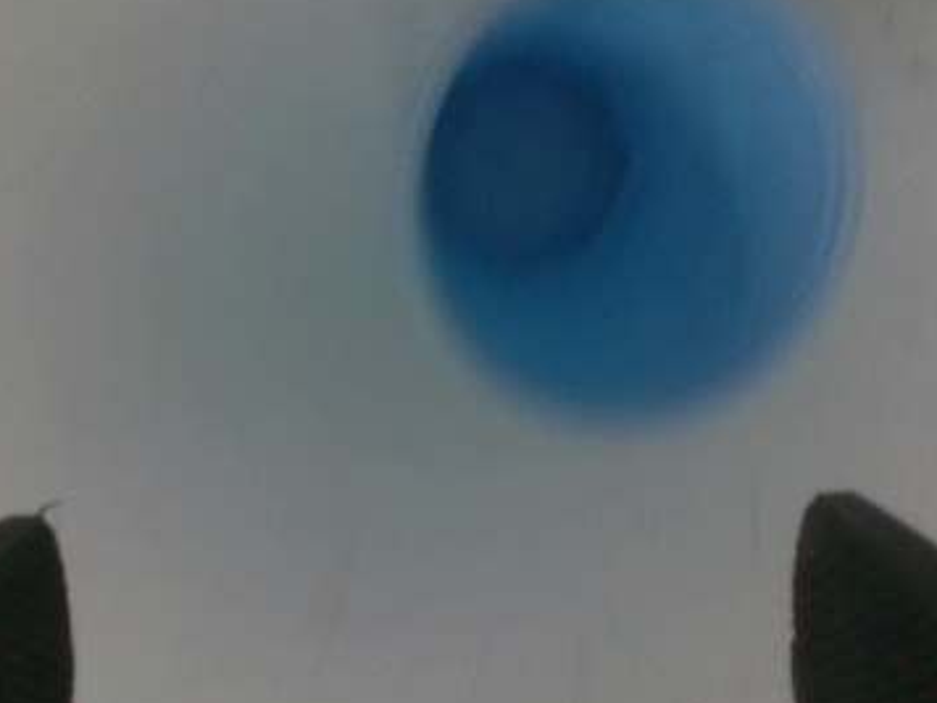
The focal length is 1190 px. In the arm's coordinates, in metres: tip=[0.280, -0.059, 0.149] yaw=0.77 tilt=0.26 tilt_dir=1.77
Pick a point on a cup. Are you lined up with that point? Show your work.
Cup: pixel (630, 185)
Going straight down, the gripper lands at: (332, 335)
Error right in the picture ≈ 0.061 m
Error up in the picture ≈ 0.029 m
Picture right, in the arm's axes = (cos(yaw), sin(yaw)) = (cos(0.77), sin(0.77)) = (0.718, 0.696)
Picture up, in the arm's axes = (-sin(yaw), cos(yaw)) = (-0.696, 0.718)
Move = error right × picture right + error up × picture up = 0.061 × (0.718, 0.696) + 0.029 × (-0.696, 0.718) = (0.024, 0.063) m
Goal = tip + move = (0.280, -0.059) + (0.024, 0.063) = (0.304, 0.004) m
Length of the move = √(0.024² + 0.063²) = 0.067 m
Lined up (within 0.02 m)? 0.067 ≥ 0.02, so no
